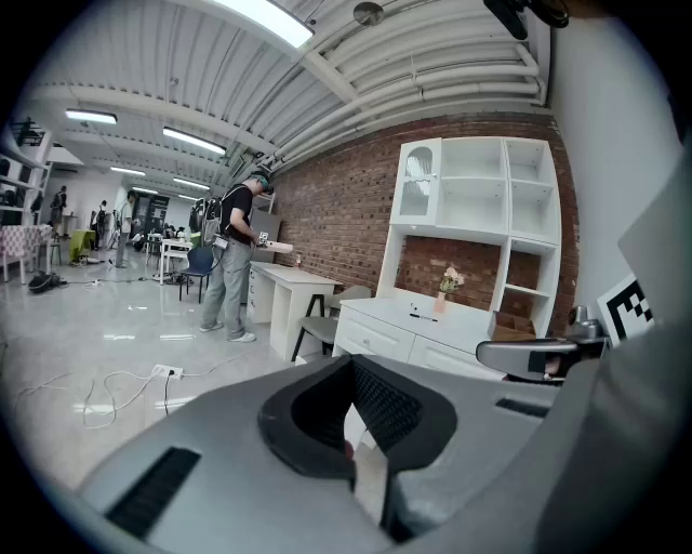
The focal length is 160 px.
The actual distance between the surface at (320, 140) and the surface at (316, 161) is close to 39 centimetres.
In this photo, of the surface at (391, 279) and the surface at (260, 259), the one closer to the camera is the surface at (391, 279).
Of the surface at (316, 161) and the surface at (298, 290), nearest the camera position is the surface at (298, 290).
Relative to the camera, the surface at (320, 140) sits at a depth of 183 centimetres.
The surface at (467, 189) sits 85 centimetres from the camera.
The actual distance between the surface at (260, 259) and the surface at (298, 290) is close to 152 centimetres.
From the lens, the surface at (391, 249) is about 111 centimetres away.
